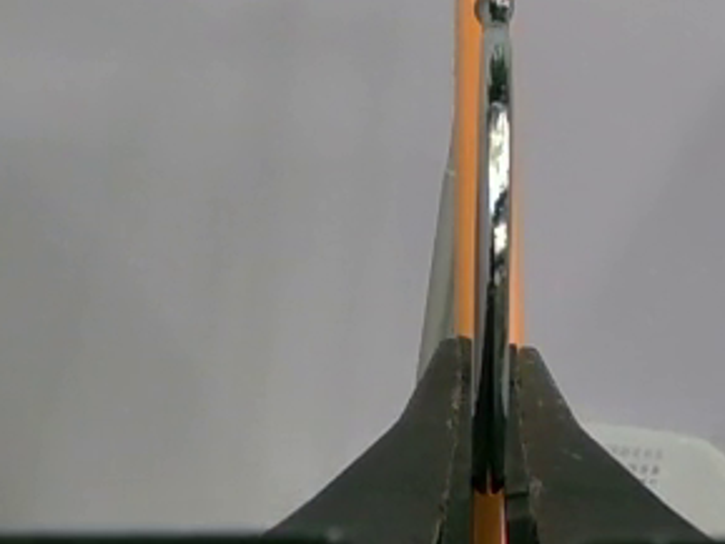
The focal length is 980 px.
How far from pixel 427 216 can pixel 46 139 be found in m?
0.267

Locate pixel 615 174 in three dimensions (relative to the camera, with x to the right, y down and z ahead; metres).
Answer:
(0.209, -0.081, 0.786)

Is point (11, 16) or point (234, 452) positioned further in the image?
point (234, 452)

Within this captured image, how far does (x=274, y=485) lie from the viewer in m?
0.789

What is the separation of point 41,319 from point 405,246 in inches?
9.93

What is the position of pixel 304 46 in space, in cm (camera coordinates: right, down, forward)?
(-3.6, -14.6, 64.3)

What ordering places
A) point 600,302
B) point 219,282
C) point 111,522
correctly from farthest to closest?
point 600,302
point 111,522
point 219,282

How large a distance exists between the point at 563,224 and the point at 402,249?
0.473 feet

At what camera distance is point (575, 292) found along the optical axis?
2.704 feet

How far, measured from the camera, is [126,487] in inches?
29.14

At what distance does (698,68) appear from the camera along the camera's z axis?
0.771 meters

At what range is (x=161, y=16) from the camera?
604 mm

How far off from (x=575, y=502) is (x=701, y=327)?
87.5 centimetres

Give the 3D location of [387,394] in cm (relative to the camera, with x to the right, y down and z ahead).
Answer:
(2.2, 9.8, 79.2)

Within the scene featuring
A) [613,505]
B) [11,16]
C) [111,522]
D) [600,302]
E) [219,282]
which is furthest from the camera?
[600,302]

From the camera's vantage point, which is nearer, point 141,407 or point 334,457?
point 141,407

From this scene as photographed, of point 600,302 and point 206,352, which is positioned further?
point 600,302

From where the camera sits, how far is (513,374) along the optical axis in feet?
0.418

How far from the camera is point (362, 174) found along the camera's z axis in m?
0.698

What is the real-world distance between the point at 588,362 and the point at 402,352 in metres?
0.191

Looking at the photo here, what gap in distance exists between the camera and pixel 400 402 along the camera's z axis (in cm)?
80.2

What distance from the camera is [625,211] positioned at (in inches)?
31.75

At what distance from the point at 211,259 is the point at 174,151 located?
0.268ft
